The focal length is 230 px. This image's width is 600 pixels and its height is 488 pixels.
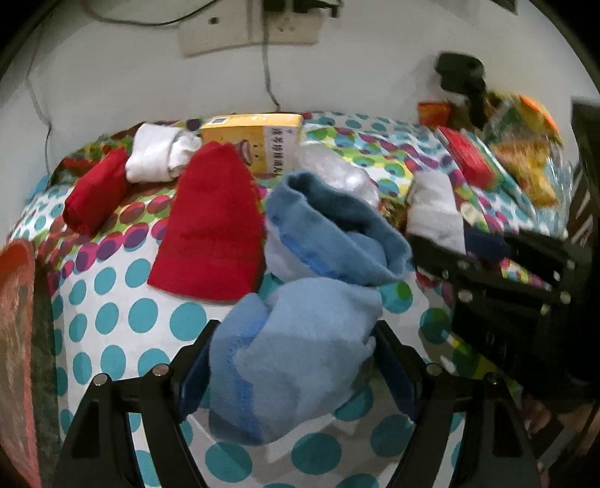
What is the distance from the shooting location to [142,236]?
157mm

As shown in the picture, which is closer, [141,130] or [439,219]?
[439,219]

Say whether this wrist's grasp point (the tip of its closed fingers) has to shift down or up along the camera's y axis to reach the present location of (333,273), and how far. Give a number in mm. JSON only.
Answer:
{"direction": "up", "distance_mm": 29}

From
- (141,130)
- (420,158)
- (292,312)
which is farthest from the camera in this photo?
(420,158)

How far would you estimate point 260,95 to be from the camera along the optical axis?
0.822 ft

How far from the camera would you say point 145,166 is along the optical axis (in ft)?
0.56

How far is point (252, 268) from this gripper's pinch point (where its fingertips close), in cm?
3.8

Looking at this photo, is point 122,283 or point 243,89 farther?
point 243,89

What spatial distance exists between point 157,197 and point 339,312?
197 mm

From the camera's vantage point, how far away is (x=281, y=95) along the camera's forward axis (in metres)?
0.26

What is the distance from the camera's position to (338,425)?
3.58 inches

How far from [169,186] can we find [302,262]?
0.18 meters

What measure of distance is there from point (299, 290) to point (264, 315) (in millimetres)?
15

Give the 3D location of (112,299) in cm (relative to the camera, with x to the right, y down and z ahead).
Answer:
(-13.2, 2.9, 12.5)

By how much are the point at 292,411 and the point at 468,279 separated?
0.10m

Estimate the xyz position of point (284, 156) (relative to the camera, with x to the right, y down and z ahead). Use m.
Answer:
(-0.010, -0.087, 0.183)

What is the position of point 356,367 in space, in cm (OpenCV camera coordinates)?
(2.4, 4.3, 8.2)

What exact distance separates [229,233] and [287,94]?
9.81 inches

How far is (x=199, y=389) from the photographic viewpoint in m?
0.08

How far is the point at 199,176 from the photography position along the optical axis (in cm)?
11.8

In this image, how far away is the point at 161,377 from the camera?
0.06 meters

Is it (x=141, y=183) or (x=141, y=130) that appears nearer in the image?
(x=141, y=130)

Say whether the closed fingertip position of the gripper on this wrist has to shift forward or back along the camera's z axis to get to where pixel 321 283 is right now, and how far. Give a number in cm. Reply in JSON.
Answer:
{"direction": "back", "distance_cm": 4.8}

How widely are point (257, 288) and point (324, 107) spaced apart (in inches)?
11.24

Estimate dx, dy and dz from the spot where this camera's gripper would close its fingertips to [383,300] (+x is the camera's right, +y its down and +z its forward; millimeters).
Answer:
(53, -9, 1)

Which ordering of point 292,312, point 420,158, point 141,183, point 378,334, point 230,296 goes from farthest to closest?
point 420,158, point 141,183, point 230,296, point 378,334, point 292,312

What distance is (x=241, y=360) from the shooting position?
0.230 ft
